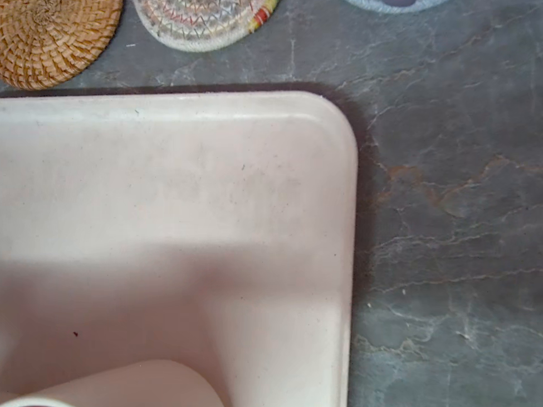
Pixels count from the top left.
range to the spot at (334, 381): 178 mm
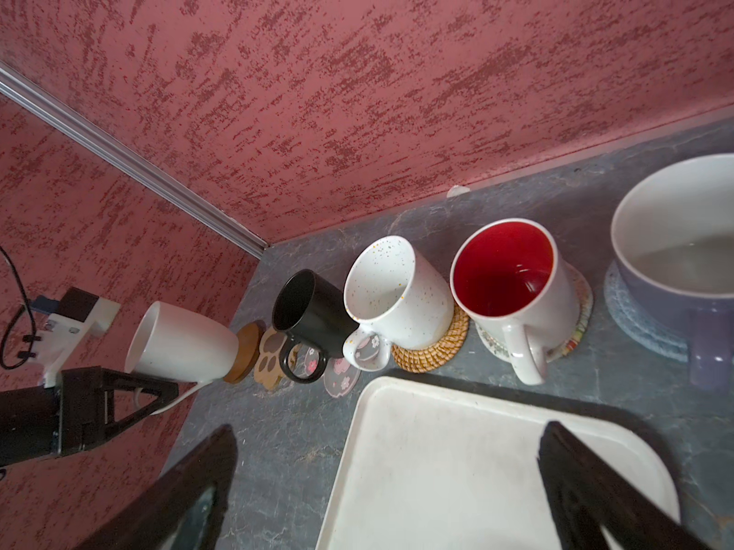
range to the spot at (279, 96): 417 mm
